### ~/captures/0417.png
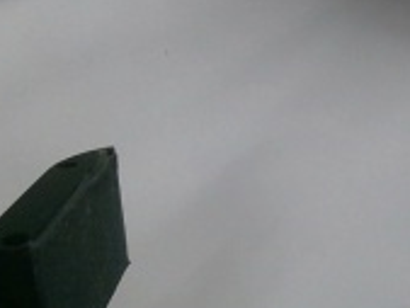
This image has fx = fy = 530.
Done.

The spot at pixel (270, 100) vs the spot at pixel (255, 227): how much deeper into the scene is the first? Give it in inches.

1.2 inches

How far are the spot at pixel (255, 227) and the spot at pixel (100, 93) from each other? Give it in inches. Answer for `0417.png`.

2.8 inches

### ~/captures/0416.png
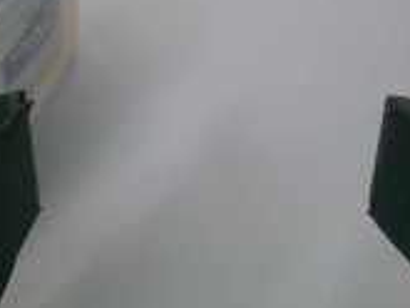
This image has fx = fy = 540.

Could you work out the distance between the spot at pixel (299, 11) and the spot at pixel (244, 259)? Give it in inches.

3.9 inches

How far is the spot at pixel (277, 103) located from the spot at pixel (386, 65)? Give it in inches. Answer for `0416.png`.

1.8 inches

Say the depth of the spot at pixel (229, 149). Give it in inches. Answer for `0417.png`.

7.3 inches

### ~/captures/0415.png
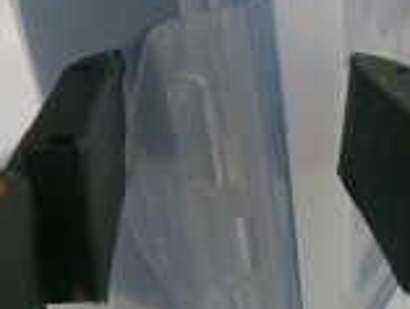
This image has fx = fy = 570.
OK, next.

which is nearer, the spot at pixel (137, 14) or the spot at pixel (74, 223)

The spot at pixel (74, 223)

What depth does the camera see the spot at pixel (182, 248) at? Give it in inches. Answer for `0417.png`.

6.4 inches

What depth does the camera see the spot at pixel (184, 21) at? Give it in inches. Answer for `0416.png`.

7.5 inches

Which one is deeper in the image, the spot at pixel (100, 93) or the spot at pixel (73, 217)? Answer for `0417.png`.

The spot at pixel (100, 93)

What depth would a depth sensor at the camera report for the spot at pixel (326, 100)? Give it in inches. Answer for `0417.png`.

8.1 inches

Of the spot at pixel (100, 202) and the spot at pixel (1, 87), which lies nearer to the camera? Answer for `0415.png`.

The spot at pixel (100, 202)

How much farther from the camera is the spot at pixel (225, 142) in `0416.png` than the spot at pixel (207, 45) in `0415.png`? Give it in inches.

2.9 inches

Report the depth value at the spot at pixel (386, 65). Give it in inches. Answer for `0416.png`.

7.7 inches

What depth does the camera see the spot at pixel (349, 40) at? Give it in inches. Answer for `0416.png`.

7.8 inches

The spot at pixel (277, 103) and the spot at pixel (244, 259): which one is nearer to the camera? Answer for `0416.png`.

The spot at pixel (244, 259)

